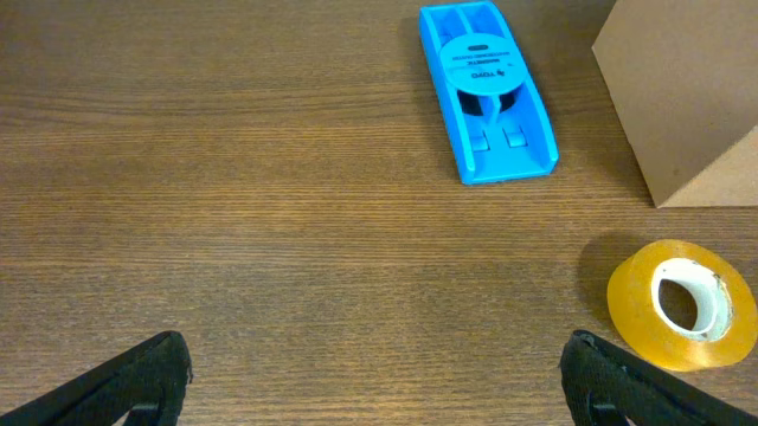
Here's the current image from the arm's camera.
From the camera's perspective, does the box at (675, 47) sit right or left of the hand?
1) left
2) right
2
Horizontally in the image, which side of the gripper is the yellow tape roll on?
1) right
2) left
1
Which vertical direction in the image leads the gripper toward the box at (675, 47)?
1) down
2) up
2
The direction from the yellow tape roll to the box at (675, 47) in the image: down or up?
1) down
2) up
2
